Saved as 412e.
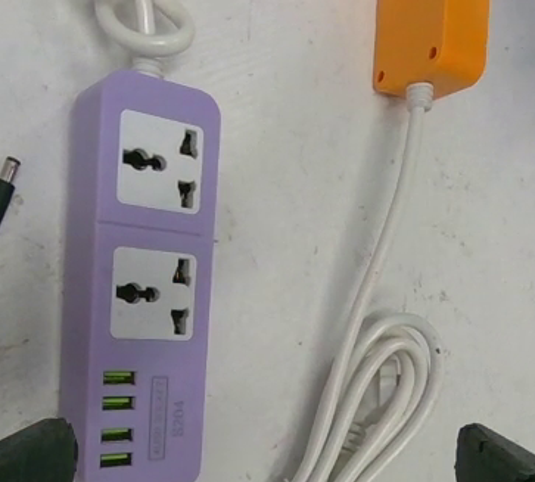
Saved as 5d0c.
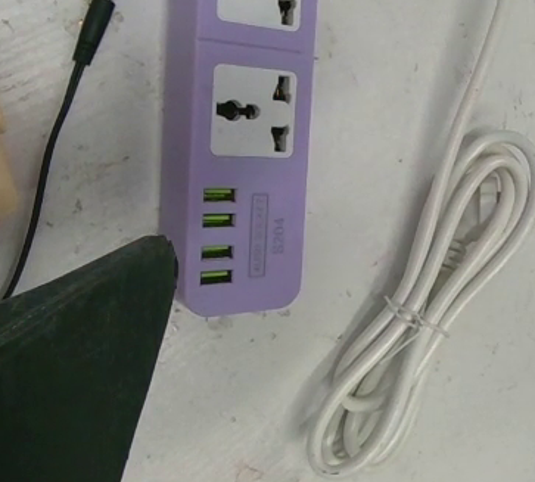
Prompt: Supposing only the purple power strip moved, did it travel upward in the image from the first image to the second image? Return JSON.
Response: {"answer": "yes"}

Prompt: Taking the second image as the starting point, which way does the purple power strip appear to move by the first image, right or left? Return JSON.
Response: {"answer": "left"}

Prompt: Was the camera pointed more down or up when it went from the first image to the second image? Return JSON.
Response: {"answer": "down"}

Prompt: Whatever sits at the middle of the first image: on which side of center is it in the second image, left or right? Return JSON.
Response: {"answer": "right"}

